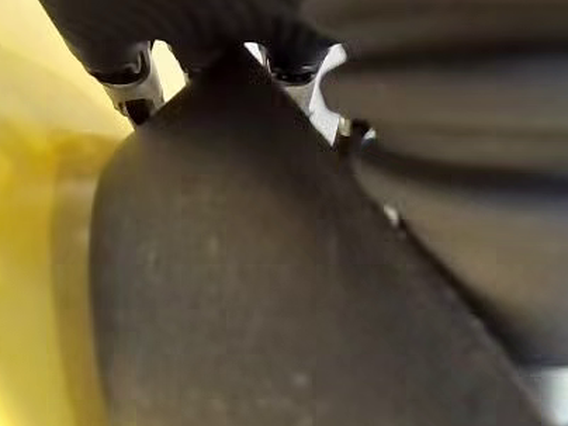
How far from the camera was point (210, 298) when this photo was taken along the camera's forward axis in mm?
77

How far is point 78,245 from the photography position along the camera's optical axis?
0.117 m

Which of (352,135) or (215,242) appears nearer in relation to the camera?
(215,242)

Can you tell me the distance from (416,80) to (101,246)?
0.253ft

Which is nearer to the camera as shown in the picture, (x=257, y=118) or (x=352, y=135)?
(x=257, y=118)

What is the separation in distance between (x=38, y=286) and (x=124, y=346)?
37 mm

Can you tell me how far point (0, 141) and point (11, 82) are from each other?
0.019 m

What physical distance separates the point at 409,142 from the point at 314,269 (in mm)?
22

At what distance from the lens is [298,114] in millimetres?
81

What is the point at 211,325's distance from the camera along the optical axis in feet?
0.245

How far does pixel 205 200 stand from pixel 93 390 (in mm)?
58

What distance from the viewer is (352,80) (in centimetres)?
6.6

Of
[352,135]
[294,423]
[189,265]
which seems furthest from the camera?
[352,135]

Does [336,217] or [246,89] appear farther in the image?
[246,89]

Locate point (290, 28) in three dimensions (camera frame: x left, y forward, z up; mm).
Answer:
(-1, 85, 33)

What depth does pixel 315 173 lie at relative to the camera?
0.240ft

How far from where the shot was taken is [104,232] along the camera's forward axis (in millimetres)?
101

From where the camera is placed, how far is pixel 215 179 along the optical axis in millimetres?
85

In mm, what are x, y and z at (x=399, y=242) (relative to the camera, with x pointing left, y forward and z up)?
(-16, 64, -4)

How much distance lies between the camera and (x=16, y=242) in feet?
0.351

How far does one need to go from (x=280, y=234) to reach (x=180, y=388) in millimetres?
33

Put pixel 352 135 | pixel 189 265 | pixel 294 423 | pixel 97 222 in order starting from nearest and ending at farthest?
pixel 294 423 → pixel 189 265 → pixel 97 222 → pixel 352 135

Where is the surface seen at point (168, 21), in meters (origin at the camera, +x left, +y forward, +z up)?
(0.021, 0.082, 0.034)
